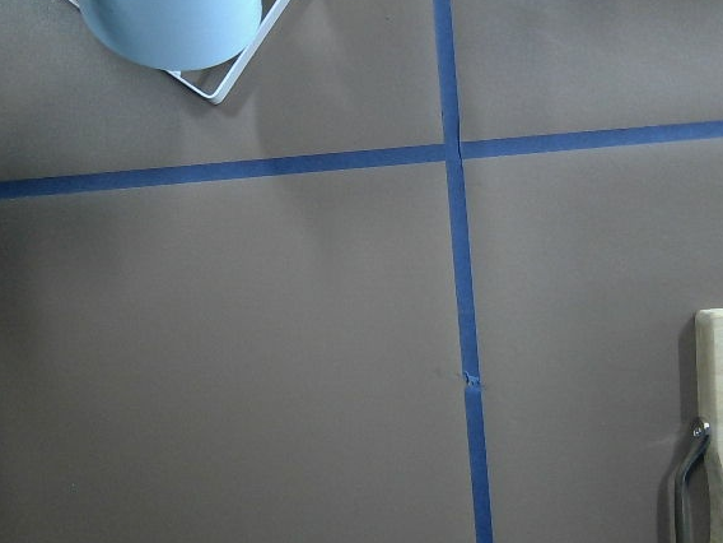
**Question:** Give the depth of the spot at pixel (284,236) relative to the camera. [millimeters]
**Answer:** 342 millimeters

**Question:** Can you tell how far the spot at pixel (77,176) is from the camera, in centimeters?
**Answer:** 34.0 centimeters

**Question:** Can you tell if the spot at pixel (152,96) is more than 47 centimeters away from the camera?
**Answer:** no

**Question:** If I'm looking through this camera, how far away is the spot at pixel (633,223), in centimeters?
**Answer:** 34.4 centimeters

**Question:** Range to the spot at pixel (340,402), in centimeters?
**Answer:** 34.6 centimeters

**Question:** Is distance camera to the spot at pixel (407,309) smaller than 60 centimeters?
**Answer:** yes

